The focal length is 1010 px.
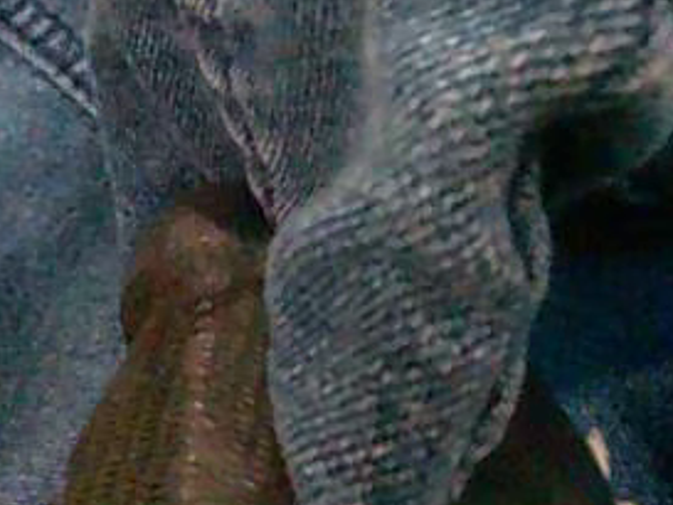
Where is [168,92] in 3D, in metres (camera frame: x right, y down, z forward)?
(-0.015, -0.014, 0.088)

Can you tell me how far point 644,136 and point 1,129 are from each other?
0.268 ft

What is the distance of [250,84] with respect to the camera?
7.1 centimetres

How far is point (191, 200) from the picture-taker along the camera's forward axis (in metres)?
0.092

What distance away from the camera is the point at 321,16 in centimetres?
6.2

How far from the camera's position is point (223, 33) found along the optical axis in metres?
0.073

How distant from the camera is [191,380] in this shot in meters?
0.064

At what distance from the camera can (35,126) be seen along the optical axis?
119 mm

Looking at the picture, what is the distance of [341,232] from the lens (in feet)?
0.183

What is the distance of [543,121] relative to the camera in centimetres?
5.7

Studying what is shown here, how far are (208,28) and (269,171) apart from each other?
1.2 centimetres

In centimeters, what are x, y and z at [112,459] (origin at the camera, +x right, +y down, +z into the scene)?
(-1.4, 1.3, 6.3)

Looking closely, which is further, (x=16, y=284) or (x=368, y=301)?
(x=16, y=284)

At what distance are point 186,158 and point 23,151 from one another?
0.034 m

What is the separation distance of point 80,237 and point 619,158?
7.1cm

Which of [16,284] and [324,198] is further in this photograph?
[16,284]

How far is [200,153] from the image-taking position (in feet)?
0.302

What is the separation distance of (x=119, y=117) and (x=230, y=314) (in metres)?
0.036

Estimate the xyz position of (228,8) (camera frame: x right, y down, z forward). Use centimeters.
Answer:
(-0.8, -1.8, 7.1)

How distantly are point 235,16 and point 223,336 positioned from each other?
0.023 meters
